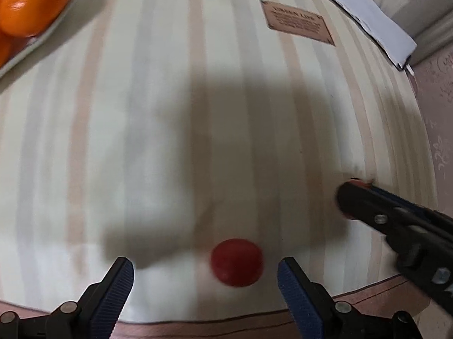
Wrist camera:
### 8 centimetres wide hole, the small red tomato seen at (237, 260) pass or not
Yes.

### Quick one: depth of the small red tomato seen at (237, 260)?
14.0 centimetres.

